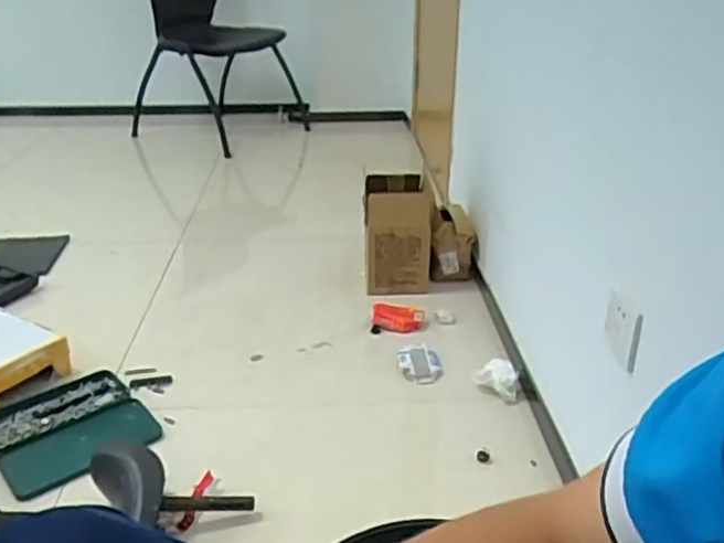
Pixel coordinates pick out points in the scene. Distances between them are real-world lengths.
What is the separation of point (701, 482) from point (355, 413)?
105.3cm

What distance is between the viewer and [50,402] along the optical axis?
4.303ft

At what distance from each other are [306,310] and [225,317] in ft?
0.608

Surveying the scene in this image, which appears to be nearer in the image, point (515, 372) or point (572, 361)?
point (572, 361)

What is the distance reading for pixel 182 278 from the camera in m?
1.810

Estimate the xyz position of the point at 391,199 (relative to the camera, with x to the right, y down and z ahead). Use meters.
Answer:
(0.063, -0.156, 1.543)

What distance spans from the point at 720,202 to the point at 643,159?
102mm

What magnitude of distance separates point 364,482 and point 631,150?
2.374ft

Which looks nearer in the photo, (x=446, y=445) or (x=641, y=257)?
(x=641, y=257)

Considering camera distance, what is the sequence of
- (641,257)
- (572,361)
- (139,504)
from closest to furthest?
(641,257) → (139,504) → (572,361)

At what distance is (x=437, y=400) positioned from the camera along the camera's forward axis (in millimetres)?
1309

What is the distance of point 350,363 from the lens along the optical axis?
1453mm

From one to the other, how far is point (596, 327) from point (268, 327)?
0.767m

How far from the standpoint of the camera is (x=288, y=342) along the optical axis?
1.498 m

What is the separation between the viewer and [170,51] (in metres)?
2.538

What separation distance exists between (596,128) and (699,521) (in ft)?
1.314

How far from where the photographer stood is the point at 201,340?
1.518 metres

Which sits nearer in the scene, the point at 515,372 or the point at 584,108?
the point at 584,108

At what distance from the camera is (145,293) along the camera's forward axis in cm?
178.3

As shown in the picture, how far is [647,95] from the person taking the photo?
520 millimetres

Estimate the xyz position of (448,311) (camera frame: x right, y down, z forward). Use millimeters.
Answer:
(193, 90, 1594)

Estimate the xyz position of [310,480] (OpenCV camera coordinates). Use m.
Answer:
(-0.081, 0.330, 1.130)

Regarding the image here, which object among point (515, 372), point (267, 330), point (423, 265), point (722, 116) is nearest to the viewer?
point (722, 116)
